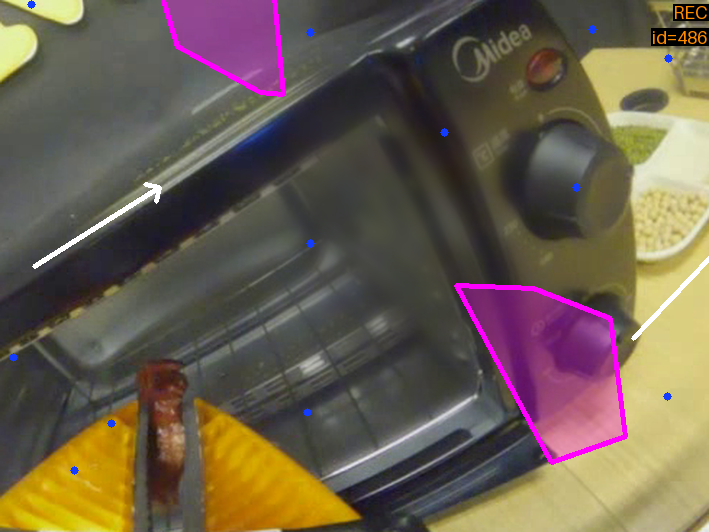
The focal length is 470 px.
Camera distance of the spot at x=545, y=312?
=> 14.9 cm.
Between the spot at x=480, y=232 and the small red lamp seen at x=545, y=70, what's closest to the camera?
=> The small red lamp seen at x=545, y=70.
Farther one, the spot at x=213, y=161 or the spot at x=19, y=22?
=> The spot at x=19, y=22.
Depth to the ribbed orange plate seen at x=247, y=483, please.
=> 10.0 cm.
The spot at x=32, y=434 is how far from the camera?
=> 21.0 cm.
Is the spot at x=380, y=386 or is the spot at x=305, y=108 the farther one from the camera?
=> The spot at x=380, y=386.
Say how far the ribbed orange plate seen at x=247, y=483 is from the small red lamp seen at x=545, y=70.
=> 14.0 cm.
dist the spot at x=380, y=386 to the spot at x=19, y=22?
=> 49.2 cm.
